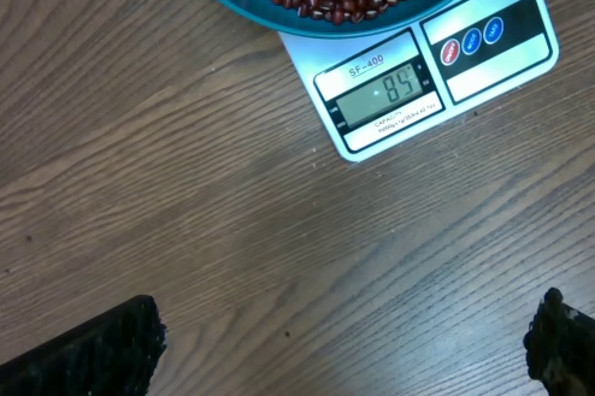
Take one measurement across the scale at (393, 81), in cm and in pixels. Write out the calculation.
Actual span ≈ 15.5 cm
Edges: (312, 100), (551, 22)
Apparent span = √((551 - 312)² + (100 - 22)²) = 251 px
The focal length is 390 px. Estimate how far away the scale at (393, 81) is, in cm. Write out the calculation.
Depth = focal length × actual span / apparent span = 390 × 15.5 / 251 = 24.1 cm
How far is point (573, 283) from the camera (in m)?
0.286
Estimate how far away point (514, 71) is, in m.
0.246
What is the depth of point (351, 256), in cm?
28.8
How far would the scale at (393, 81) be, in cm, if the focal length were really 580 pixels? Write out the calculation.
Depth = focal length × actual span / apparent span = 580 × 15.5 / 251 = 35.8 cm
